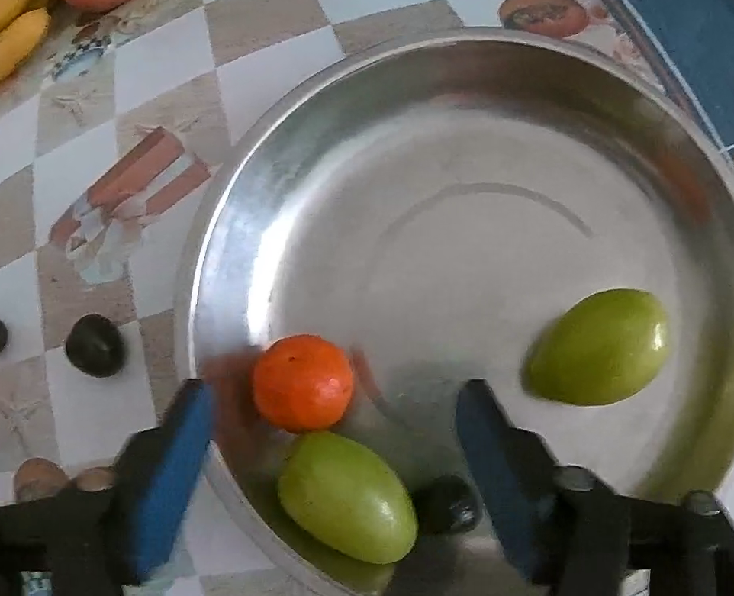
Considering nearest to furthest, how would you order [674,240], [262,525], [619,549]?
1. [619,549]
2. [262,525]
3. [674,240]

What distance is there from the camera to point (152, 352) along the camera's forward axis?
19.8cm

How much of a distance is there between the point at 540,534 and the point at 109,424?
198 mm

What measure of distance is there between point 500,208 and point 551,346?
2.54 inches

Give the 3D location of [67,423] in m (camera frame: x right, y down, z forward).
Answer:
(-0.150, 0.067, 0.197)

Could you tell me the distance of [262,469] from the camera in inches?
6.47

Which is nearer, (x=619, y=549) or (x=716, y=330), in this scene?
(x=619, y=549)

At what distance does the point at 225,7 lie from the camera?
23.5 centimetres

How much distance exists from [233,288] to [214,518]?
0.330 feet

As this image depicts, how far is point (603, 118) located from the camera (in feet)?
0.58

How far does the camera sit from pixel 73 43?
0.25 metres

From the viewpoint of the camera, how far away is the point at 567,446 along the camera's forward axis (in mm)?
168

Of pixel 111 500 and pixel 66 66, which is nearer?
pixel 111 500

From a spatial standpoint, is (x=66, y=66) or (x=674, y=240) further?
(x=66, y=66)

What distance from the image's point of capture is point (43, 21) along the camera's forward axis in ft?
0.79

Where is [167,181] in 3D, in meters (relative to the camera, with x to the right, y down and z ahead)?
(-0.100, -0.058, 0.214)

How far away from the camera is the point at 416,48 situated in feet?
0.57

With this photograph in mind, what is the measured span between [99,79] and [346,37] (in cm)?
16.1

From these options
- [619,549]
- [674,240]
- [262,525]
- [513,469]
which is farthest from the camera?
[674,240]

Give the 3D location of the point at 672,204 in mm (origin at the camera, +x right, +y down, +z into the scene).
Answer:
(134, -38, 169)

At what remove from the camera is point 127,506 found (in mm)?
69

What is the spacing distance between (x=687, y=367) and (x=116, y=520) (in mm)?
201

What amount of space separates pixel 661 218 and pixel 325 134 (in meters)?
0.15
